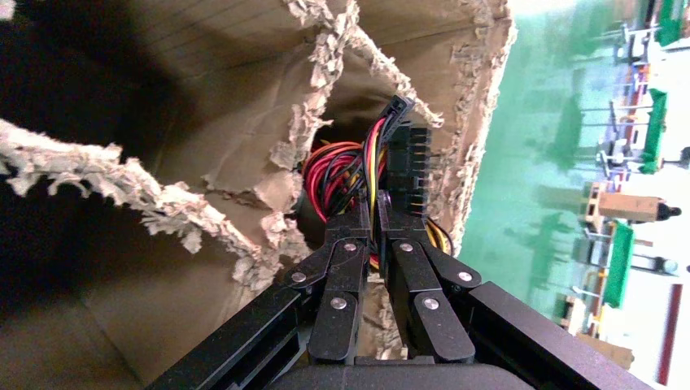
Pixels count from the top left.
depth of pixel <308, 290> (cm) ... 10.2
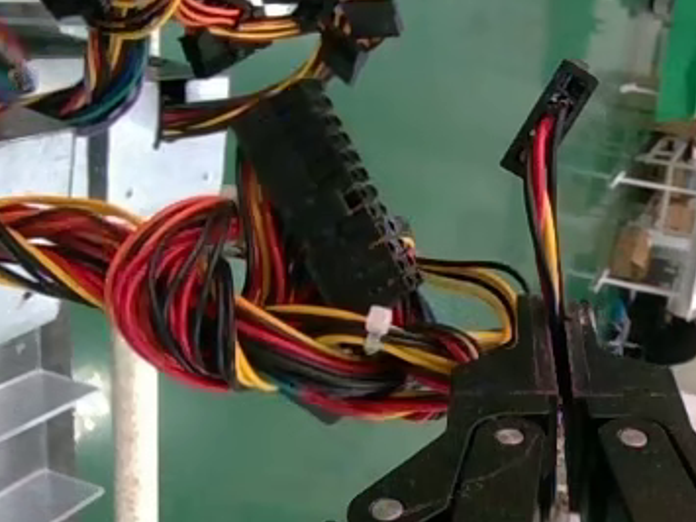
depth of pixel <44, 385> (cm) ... 56.0
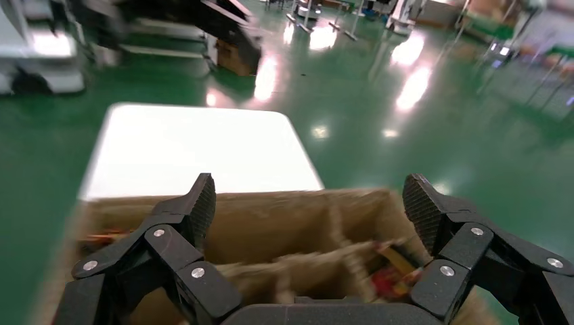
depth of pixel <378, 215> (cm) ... 43.7
